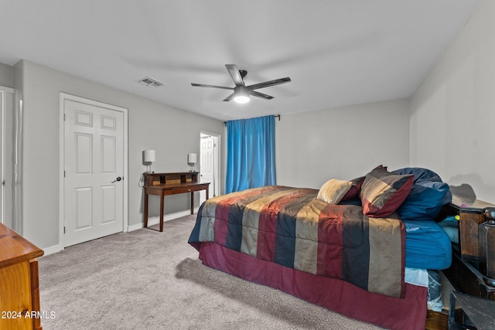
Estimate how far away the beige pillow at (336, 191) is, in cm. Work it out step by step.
Edge pixels: (316, 198), (352, 182)
True size: about 43.1 cm
Size in pixels = sqrt((352 - 316)^2 + (198 - 182)^2) = 39 px
Focal length: about 210 px
Depth = focal length * true size / size in pixels = 210 * 43.1 / 39 = 232.1 cm
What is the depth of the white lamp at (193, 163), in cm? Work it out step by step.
Edge pixels: (192, 152), (192, 171)
True size: about 42.0 cm
Size in pixels = 171 - 152 = 19 px
Depth = focal length * true size / size in pixels = 210 * 42.0 / 19 = 464.2 cm
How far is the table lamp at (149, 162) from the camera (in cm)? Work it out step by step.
Edge pixels: (148, 149), (148, 172)
True size: about 40.4 cm
Size in pixels = 172 - 149 = 23 px
Depth = focal length * true size / size in pixels = 210 * 40.4 / 23 = 368.9 cm
